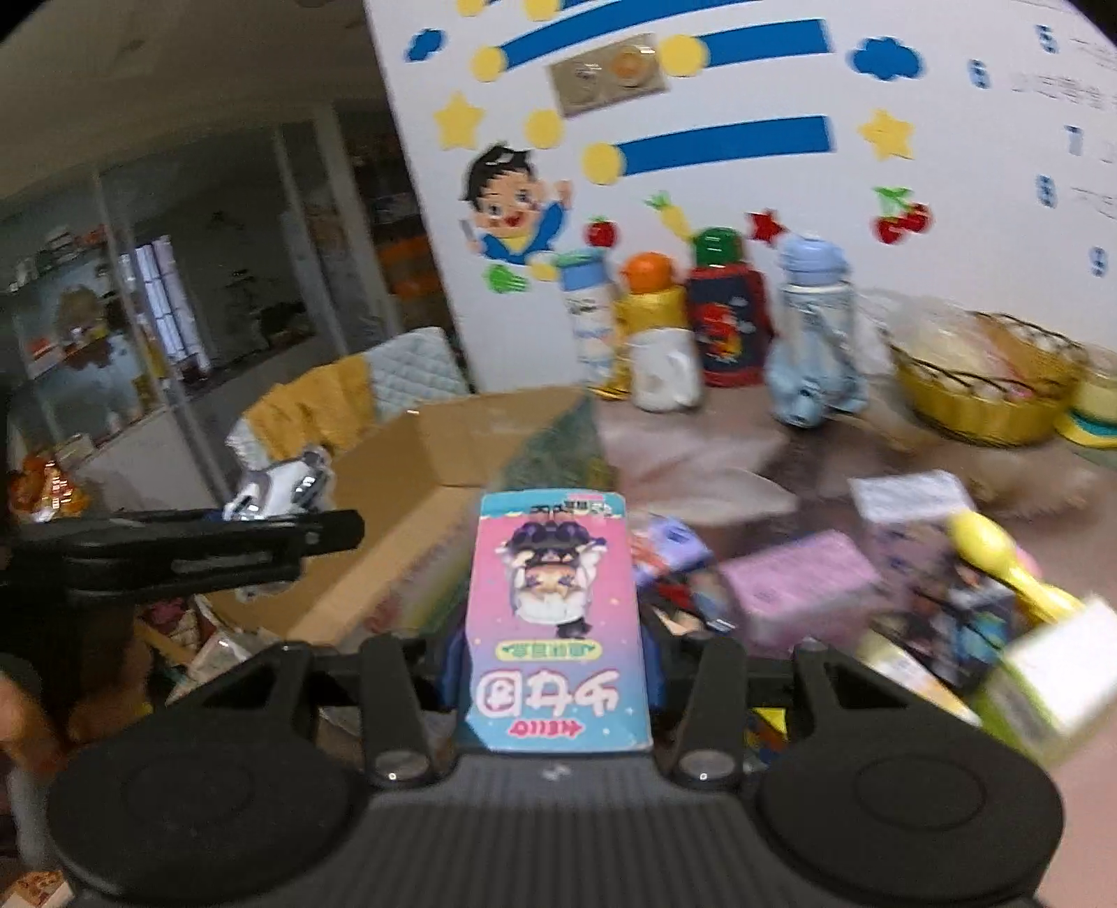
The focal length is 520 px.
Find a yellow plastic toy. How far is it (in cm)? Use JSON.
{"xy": [979, 540], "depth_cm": 19.7}
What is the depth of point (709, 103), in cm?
51.3
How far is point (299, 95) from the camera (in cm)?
191.2
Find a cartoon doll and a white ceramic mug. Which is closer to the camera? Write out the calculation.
Cartoon doll: at (552, 559), depth ~ 12.4 cm
White ceramic mug: at (664, 354), depth ~ 57.6 cm
Compare the depths: 12.4 < 57.6
Closer to the camera: cartoon doll
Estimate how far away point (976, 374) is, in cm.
32.7
